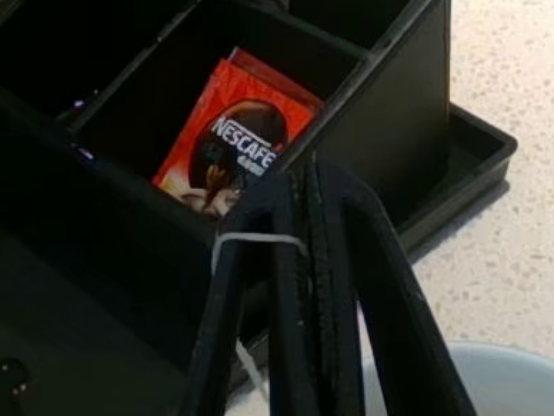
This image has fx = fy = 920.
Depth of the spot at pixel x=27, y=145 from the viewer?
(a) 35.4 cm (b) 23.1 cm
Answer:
(a) 35.4 cm
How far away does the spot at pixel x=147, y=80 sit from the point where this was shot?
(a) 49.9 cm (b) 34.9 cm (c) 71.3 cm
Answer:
(b) 34.9 cm
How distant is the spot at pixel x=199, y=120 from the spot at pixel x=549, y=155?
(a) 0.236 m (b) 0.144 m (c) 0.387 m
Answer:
(b) 0.144 m
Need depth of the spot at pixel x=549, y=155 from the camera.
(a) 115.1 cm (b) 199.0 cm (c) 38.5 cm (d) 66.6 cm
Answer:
(c) 38.5 cm
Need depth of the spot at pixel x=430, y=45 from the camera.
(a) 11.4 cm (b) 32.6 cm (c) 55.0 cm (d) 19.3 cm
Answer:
(b) 32.6 cm
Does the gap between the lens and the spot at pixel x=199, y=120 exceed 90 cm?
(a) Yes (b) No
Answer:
(b) No
